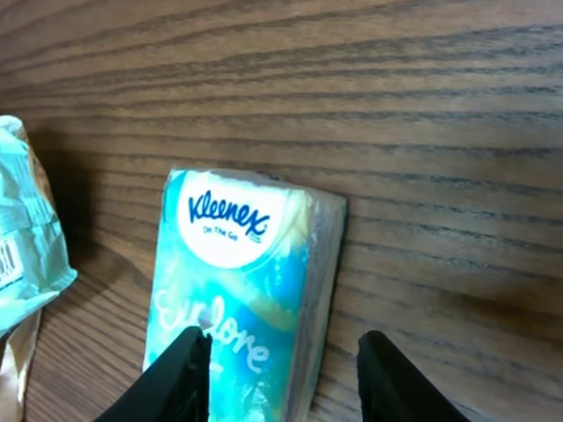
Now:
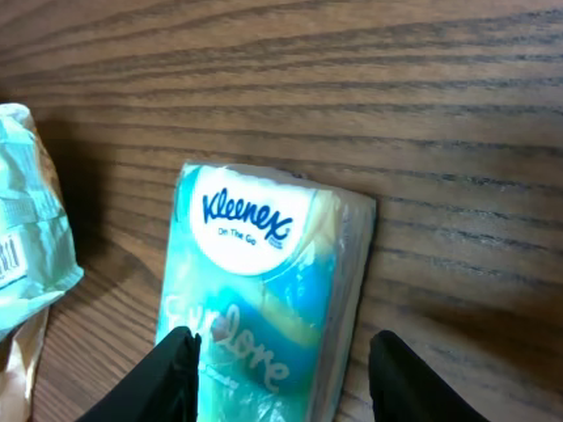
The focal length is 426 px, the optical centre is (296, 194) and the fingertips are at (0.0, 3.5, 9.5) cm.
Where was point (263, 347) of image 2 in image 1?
[246, 333]
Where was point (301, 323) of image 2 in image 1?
[279, 309]
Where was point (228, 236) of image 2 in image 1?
[212, 233]
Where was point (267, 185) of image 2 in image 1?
[247, 187]
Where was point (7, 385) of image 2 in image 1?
[0, 388]
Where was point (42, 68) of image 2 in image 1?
[32, 82]
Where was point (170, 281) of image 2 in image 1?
[160, 276]
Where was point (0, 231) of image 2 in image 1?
out of view
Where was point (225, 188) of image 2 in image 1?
[209, 190]
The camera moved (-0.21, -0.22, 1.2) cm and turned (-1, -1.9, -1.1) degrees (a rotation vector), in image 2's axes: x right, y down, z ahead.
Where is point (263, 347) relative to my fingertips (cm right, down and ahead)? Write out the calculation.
Match in image 1: (246, 333)
Lens distortion: small
Without the rotation = (246, 333) rotated by (1, 1.9, 1.1) degrees = (258, 324)
Parallax in y = 324 - 347 = -23 px
Pixels from centre = 324 - 194 = 130 px
Depth = (focal length * move down - pixels from centre * move ahead) / parallax = (426 * (-0.22) - 130 * 1.2) / (-23) = (-93.72 - 156) / (-23) = -249.72 / (-23) = 10.9 cm
Right of the camera = (x - centre x) * depth / focal length = (263 - 296) * 10.9 / 426 = -0.8 cm
Down from the camera = (y - centre y) * depth / focal length = (347 - 194) * 10.9 / 426 = 3.9 cm
From the fingertips = (right, down, depth) - fingertips = (-0.8, 3.9, 10.9) - (0.0, 3.5, 9.5) = (-0.8, 0.4, 1.4) cm
Between the fingers? maybe
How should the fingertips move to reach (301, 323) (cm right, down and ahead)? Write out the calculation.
Match in image 1: (279, 309)
Lens distortion: small
Without the rotation = (279, 309) rotated by (1, 1.9, 1.1) degrees = (291, 301)
Parallax in y = 301 - 323 = -22 px
Pixels from centre = 301 - 194 = 107 px
Depth = (focal length * move down - pixels from centre * move ahead) / parallax = (426 * (-0.22) - 107 * 1.2) / (-22) = (-93.72 - 128.4) / (-22) = -222.12 / (-22) = 10.1 cm
Right of the camera = (x - centre x) * depth / focal length = (301 - 296) * 10.1 / 426 = 0.1 cm
Down from the camera = (y - centre y) * depth / focal length = (323 - 194) * 10.1 / 426 = 3.1 cm
From the fingertips = (right, down, depth) - fingertips = (0.1, 3.1, 10.1) - (0.0, 3.5, 9.5) = (0.1, -0.4, 0.6) cm
Between the fingers? maybe
